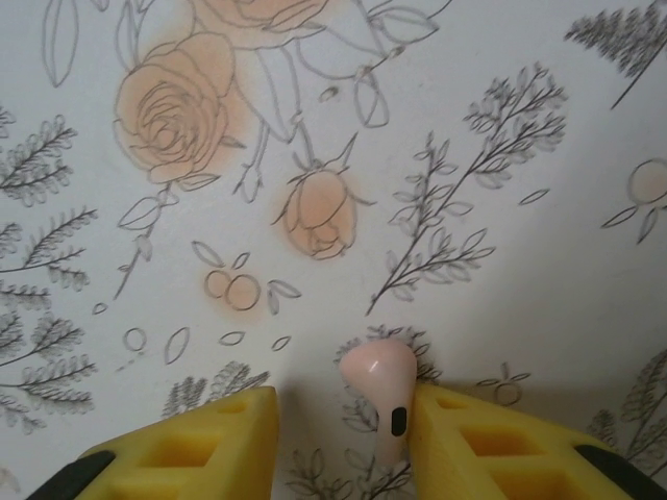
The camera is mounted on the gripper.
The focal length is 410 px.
the earbud sideways correction (mm; use signs: + is right) = 8
the earbud vertical offset from gripper line, tool frame (mm; count up as positive) = 9
